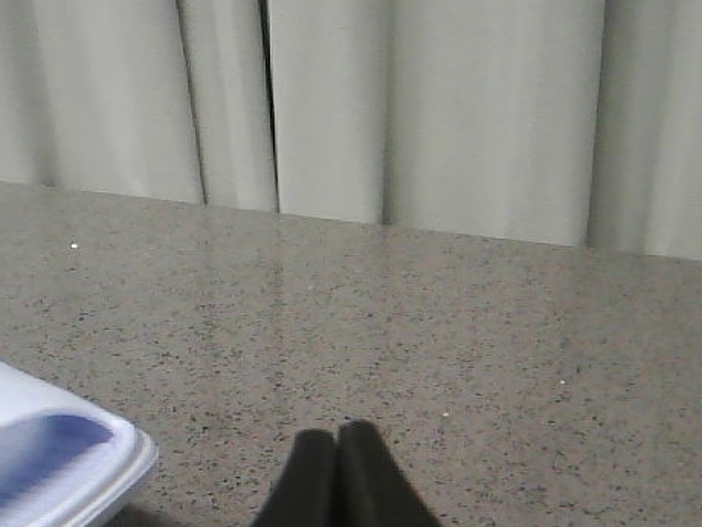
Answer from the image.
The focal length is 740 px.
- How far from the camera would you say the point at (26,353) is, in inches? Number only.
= 18
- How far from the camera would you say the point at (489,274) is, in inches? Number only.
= 22
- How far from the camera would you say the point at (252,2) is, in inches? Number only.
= 24
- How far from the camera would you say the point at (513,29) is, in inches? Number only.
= 22
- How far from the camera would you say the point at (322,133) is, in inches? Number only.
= 25
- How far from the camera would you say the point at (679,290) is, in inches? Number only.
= 21
